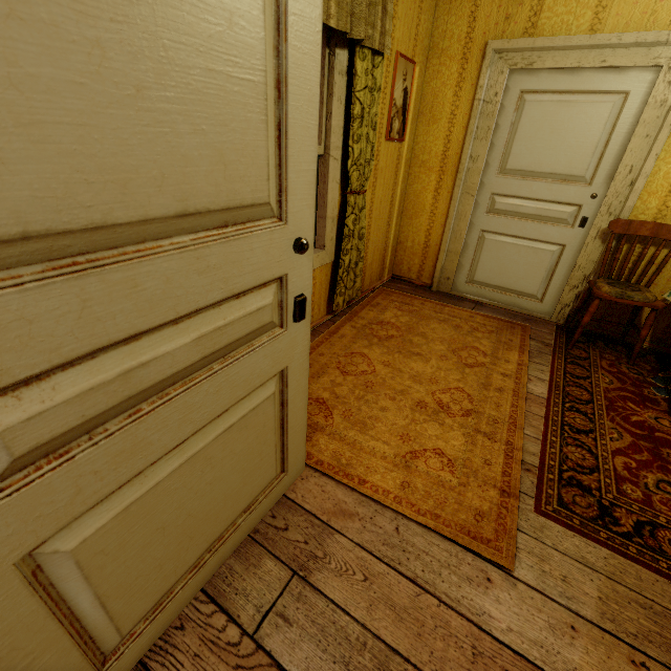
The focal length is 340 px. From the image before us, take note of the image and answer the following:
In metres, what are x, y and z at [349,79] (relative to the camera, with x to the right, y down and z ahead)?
(0.10, -1.82, 2.38)

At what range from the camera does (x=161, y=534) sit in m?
0.98

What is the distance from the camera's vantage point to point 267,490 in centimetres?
149

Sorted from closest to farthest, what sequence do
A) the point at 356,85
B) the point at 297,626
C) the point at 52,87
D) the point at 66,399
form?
the point at 52,87
the point at 66,399
the point at 297,626
the point at 356,85

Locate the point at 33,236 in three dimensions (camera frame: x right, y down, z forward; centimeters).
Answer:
(-47, -15, 52)

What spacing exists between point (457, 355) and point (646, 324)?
5.08 ft

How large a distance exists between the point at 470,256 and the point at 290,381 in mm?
3214

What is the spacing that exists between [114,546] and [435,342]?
2.64 meters

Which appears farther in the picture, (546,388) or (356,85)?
(546,388)

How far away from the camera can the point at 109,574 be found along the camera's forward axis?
86 centimetres

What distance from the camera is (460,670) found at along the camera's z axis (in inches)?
44.8

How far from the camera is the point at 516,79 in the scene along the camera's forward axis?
3.02m

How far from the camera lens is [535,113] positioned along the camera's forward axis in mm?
3041

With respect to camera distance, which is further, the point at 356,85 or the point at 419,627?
the point at 356,85

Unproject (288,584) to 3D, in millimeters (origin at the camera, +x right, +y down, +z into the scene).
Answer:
(-183, 978, 1318)

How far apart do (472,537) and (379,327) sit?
6.35 ft

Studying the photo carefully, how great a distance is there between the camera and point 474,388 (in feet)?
8.07

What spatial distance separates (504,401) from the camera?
2.36 metres

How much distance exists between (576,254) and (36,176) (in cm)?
400

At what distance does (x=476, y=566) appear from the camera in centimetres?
142

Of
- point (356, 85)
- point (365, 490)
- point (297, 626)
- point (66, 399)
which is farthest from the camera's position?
point (356, 85)

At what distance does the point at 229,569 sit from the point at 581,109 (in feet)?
13.5

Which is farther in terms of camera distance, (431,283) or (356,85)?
(431,283)
